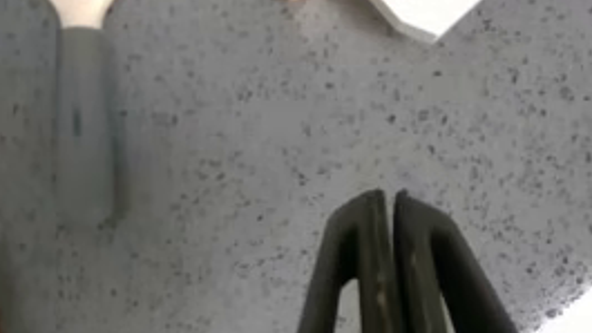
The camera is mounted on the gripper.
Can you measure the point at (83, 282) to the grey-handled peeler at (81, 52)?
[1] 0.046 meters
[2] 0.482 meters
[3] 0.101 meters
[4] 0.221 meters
[3]
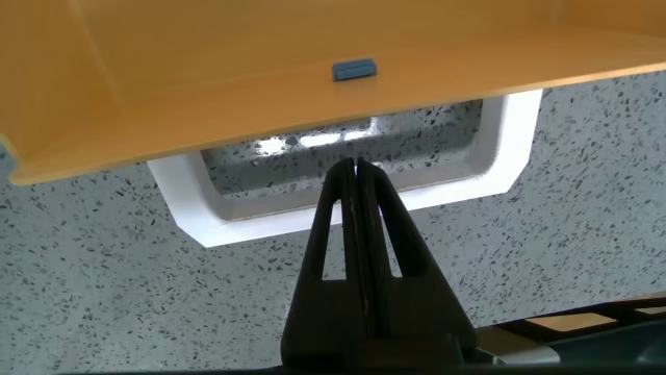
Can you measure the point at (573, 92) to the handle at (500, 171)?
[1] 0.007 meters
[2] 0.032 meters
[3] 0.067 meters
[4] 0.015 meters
[3]
